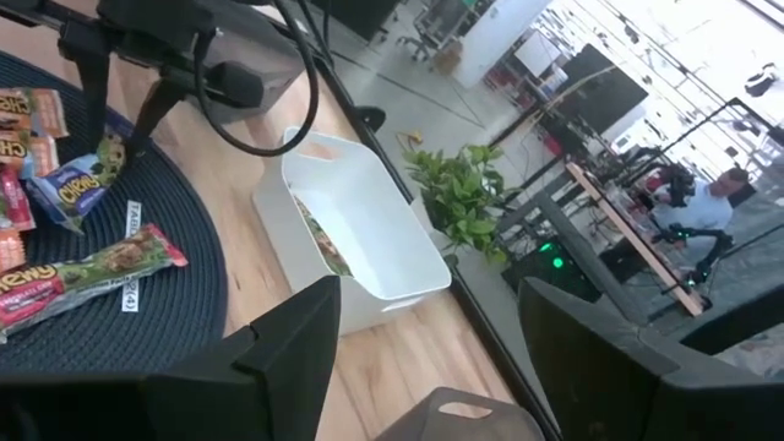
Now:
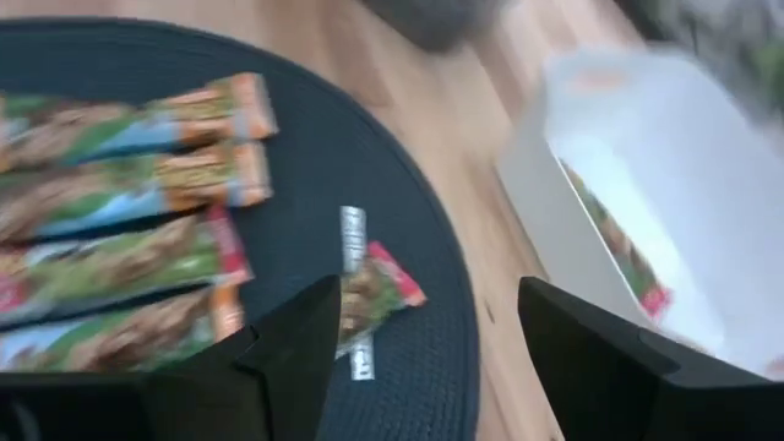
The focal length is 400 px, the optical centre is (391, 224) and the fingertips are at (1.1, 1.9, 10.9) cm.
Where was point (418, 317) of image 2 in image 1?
[180, 276]
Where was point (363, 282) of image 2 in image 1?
[138, 239]
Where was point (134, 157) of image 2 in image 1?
out of view
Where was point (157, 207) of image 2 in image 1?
out of view
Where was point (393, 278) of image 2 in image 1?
[164, 246]
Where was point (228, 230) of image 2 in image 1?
[17, 191]
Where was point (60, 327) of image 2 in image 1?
out of view
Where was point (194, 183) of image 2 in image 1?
out of view
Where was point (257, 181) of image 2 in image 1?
[48, 163]
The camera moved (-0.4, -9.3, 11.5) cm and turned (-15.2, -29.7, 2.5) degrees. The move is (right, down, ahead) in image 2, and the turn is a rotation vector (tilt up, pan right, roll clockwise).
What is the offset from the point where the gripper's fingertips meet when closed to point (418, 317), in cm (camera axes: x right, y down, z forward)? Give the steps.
In image 1: (180, 276)
Lens distortion: small
Without the rotation = (180, 276) rotated by (15.2, 29.7, -2.5) degrees = (405, 171)
Parallax in y = 171 − 317 = -146 px
Pixels from centre = 171 − 224 = -53 px
Depth = (focal length × move down − pixels from centre × move ahead) / parallax = (400 × (-9.3) − (-53) × 11.5) / (-146) = (-3720 − (-609.5)) / (-146) = -3110.5 / (-146) = 21.3 cm
Right of the camera = (x − centre x) × depth / focal length = (418 − 391) × 21.3 / 400 = 1.4 cm
Down from the camera = (y − centre y) × depth / focal length = (317 − 224) × 21.3 / 400 = 5.0 cm
From the fingertips = (right, down, depth) − fingertips = (1.4, 5.0, 21.3) − (1.1, 1.9, 10.9) = (0.3, 3.1, 10.4) cm
Between the fingers? no
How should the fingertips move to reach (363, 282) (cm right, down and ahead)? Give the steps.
In image 1: (138, 239)
Lens distortion: small
Without the rotation = (138, 239) rotated by (15.2, 29.7, -2.5) degrees = (370, 141)
Parallax in y = 141 − 282 = -141 px
Pixels from centre = 141 − 224 = -83 px
Depth = (focal length × move down − pixels from centre × move ahead) / parallax = (400 × (-9.3) − (-83) × 11.5) / (-141) = (-3720 − (-954.5)) / (-141) = -2765.5 / (-141) = 19.6 cm
Right of the camera = (x − centre x) × depth / focal length = (363 − 391) × 19.6 / 400 = -1.4 cm
Down from the camera = (y − centre y) × depth / focal length = (282 − 224) × 19.6 / 400 = 2.8 cm
From the fingertips = (right, down, depth) − fingertips = (-1.4, 2.8, 19.6) − (1.1, 1.9, 10.9) = (-2.5, 0.9, 8.7) cm
Between the fingers? no
